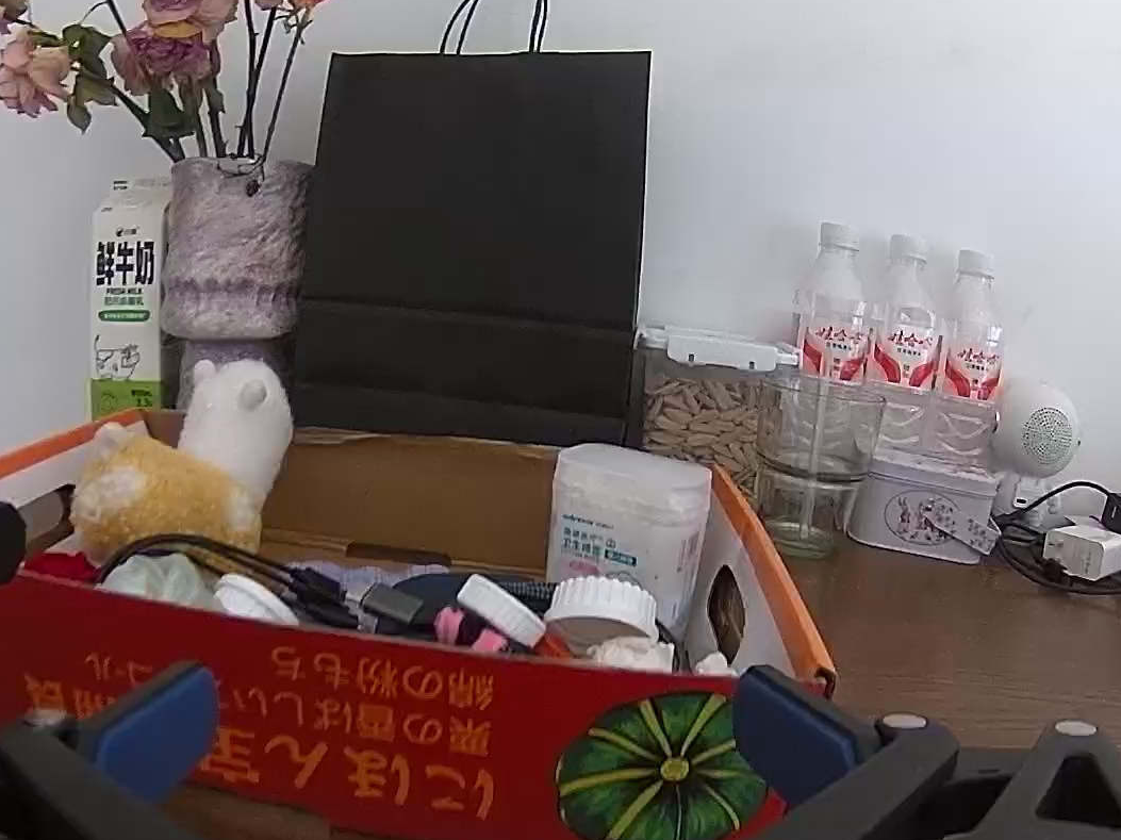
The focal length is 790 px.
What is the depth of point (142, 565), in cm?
24.5
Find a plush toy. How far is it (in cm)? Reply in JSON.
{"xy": [212, 484], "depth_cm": 33.7}
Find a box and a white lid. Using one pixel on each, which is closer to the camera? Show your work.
Box: pixel (408, 739), depth ≈ 20.2 cm
White lid: pixel (478, 595), depth ≈ 24.6 cm
Compare the depths: 20.2 < 24.6
Answer: box
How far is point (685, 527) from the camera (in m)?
0.314
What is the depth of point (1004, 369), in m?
0.567
